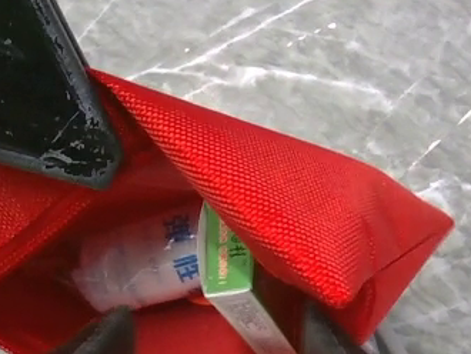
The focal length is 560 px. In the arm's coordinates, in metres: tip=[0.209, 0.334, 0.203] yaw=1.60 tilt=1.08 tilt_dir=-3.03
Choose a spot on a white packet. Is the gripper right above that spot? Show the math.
White packet: at (134, 266)
Spot straight below the gripper: (221, 322)
Gap right in the image ≈ -0.032 m
Gap up in the image ≈ 0.020 m
Image right, in the arm's axes = (cos(yaw), sin(yaw)) = (cos(1.60), sin(1.60)) = (-0.029, 1.000)
Image up, in the arm's axes = (-sin(yaw), cos(yaw)) = (-1.000, -0.029)
Move = gap right * image right + gap up * image up = -0.032 * (-0.029, 1.000) + 0.020 * (-1.000, -0.029) = (-0.019, -0.033) m
Goal = tip + move = (0.209, 0.334) + (-0.019, -0.033) = (0.190, 0.301) m
Length of the move = sqrt((-0.019)^2 + (-0.033)^2) = 0.038 m
Lined up (within 0.02 m)? 0.038 >= 0.02, so no
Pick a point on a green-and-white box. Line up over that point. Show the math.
Green-and-white box: at (229, 269)
Spot straight below the gripper: (221, 322)
Gap right in the image ≈ 0.002 m
Gap up in the image ≈ 0.014 m
Image right, in the arm's axes = (cos(yaw), sin(yaw)) = (cos(1.60), sin(1.60)) = (-0.029, 1.000)
Image up, in the arm's axes = (-sin(yaw), cos(yaw)) = (-1.000, -0.029)
Move = gap right * image right + gap up * image up = 0.002 * (-0.029, 1.000) + 0.014 * (-1.000, -0.029) = (-0.014, 0.002) m
Goal = tip + move = (0.209, 0.334) + (-0.014, 0.002) = (0.195, 0.336) m
Length of the move = sqrt((-0.014)^2 + 0.002^2) = 0.014 m
Already lined up (within 0.02 m)? 0.014 < 0.02, so yes
